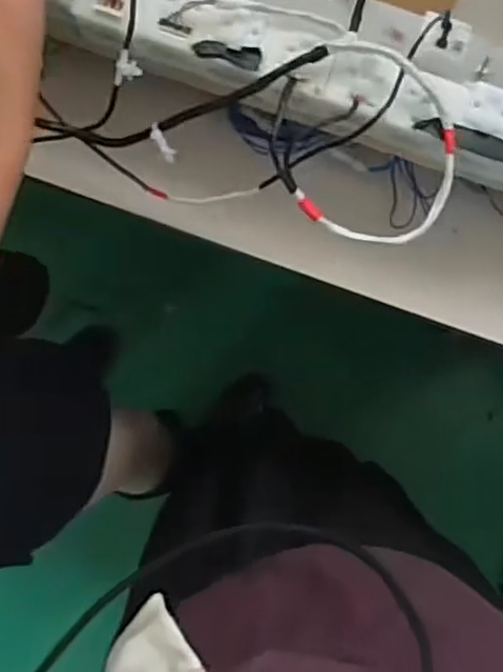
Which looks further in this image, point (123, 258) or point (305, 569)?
point (123, 258)

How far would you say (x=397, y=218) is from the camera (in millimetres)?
571

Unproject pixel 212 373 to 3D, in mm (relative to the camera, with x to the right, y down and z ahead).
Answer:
(-76, 74, 1530)

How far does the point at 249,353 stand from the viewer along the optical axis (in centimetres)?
152.2

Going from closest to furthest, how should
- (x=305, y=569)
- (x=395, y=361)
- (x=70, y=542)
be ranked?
(x=305, y=569), (x=70, y=542), (x=395, y=361)

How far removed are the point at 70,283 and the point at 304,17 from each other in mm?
1142

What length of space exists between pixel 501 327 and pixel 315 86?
0.897 feet

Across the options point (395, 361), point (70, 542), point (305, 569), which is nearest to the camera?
point (305, 569)

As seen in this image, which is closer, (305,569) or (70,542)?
(305,569)

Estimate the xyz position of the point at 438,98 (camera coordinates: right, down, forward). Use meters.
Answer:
(0.129, -0.164, 0.460)

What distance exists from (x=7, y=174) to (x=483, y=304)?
15.76 inches

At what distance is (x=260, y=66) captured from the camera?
468 millimetres

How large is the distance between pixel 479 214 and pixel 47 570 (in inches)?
26.32

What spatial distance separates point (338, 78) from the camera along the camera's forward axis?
469 millimetres

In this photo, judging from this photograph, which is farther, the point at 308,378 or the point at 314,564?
the point at 308,378

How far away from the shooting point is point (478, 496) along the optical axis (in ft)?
4.74

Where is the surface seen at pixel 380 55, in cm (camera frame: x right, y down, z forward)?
(8.7, -19.0, 45.0)

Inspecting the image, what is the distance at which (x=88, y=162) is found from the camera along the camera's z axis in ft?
1.91

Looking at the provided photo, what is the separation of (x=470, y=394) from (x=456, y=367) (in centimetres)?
6.6

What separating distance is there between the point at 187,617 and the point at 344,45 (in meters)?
0.38

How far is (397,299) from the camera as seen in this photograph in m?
0.60

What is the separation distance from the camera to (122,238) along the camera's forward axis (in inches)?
59.03

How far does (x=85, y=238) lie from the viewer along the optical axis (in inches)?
58.98
